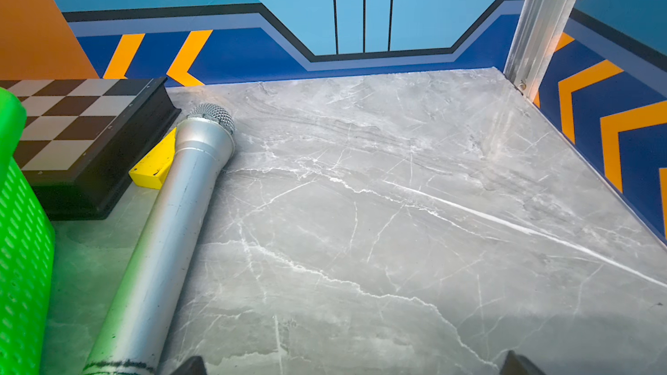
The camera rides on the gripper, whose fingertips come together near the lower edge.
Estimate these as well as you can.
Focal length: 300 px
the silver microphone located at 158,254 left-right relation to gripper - left
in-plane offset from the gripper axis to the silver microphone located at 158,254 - left: 12.4 cm; down: 2.4 cm
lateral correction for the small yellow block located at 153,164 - left
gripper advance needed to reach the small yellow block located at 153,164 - 18.6 cm
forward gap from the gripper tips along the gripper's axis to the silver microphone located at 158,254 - 9.0 cm
